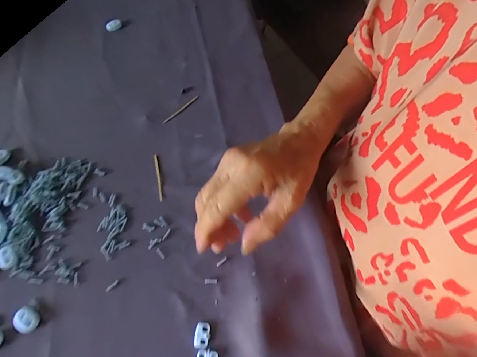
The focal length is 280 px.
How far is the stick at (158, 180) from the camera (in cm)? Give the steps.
Edges: (155, 154), (162, 201)
Actual size ≈ 5.4 cm
Size in the image = √((162 − 155)² + (201 − 154)²) = 48 px
Distance from the camera = focal length × actual size ÷ size in the image = 280 × 5.4 ÷ 48 = 31.5 cm
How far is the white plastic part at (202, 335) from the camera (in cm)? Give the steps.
Edges: (204, 321), (200, 349)
Actual size ≈ 2.5 cm
Size in the image = √((204 − 200)² + (349 − 321)²) = 28 px
Distance from the camera = focal length × actual size ÷ size in the image = 280 × 2.5 ÷ 28 = 25.0 cm
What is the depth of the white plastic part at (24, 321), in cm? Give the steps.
Edges: (25, 305), (25, 334)
Actual size ≈ 2.6 cm
Size in the image = 334 − 305 = 29 px
Distance from the camera = focal length × actual size ÷ size in the image = 280 × 2.6 ÷ 29 = 25.1 cm
